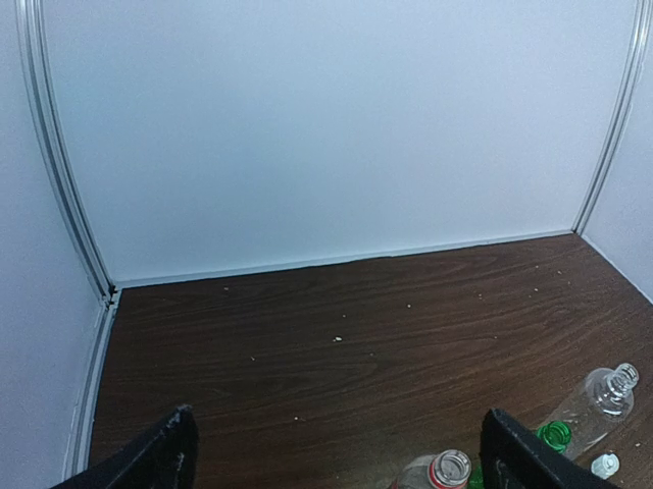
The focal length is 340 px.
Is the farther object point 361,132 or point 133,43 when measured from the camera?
point 361,132

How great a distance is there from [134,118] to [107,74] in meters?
0.081

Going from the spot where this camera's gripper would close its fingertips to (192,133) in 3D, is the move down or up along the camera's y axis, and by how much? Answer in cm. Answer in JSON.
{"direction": "up", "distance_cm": 23.4}

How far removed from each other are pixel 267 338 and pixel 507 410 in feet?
1.174

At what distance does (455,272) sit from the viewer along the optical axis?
2.074 feet

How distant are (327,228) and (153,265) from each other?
1.077 feet

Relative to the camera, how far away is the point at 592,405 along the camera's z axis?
0.257m

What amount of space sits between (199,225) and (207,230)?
1.7 centimetres

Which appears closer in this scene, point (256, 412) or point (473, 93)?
point (256, 412)

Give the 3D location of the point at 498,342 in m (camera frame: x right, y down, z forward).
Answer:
(0.260, 0.140, 0.493)

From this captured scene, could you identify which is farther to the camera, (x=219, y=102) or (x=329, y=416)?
(x=219, y=102)

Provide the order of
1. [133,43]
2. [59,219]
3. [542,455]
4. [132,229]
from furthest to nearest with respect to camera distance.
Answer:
1. [132,229]
2. [59,219]
3. [133,43]
4. [542,455]

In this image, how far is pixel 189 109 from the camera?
0.439 metres

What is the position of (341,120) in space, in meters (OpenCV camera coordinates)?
(0.009, -0.211, 0.511)

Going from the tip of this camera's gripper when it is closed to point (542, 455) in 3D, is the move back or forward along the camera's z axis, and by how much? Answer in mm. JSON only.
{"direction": "back", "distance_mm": 32}

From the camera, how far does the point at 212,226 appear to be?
21.97 inches

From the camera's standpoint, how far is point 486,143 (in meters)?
0.600

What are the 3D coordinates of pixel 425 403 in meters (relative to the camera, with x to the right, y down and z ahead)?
(0.118, 0.195, 0.409)

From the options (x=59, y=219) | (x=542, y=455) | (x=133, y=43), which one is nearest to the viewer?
(x=542, y=455)

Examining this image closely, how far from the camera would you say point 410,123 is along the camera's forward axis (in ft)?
1.778

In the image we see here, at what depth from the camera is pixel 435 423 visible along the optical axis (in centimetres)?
38.6

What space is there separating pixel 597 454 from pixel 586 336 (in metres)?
0.237

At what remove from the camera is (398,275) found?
617 mm

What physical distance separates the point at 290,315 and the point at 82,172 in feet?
1.360

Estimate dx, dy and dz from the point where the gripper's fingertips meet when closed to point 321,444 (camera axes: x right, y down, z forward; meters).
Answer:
(-0.017, 0.170, 0.267)

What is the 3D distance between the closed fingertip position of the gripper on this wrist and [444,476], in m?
0.170

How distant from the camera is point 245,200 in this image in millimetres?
547
